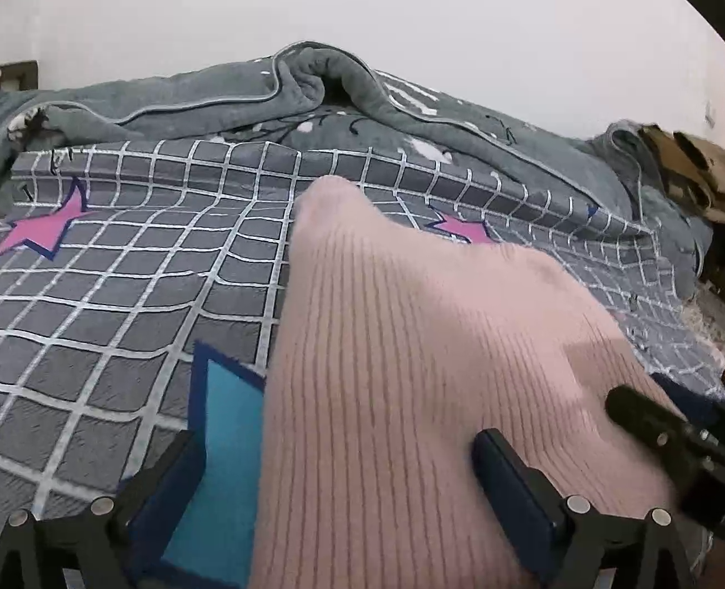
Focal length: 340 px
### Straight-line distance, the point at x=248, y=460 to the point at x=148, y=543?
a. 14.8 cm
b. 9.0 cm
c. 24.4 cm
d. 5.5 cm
d.

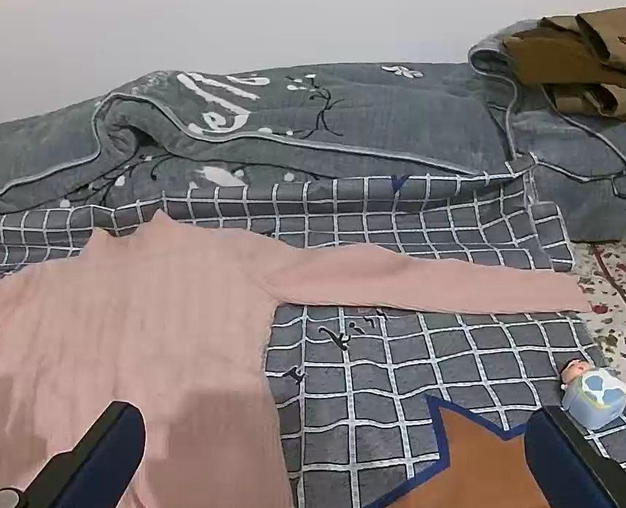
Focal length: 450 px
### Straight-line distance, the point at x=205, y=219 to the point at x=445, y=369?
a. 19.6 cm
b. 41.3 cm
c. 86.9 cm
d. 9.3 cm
b.

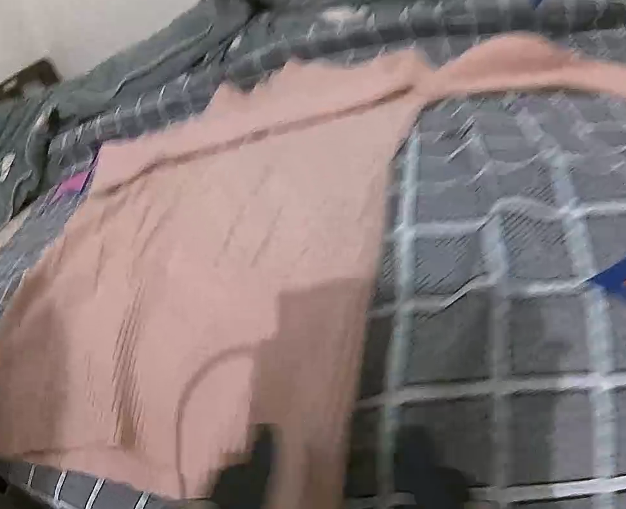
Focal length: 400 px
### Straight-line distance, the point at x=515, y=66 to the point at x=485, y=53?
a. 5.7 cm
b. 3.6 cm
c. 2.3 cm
b.

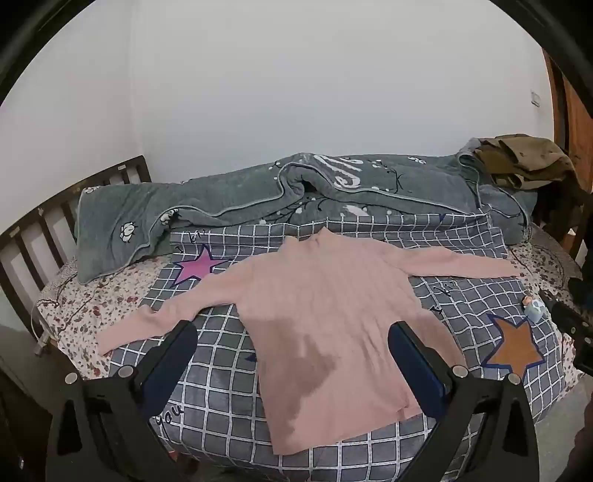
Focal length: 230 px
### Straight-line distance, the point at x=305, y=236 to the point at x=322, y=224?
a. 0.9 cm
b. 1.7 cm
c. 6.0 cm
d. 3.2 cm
c.

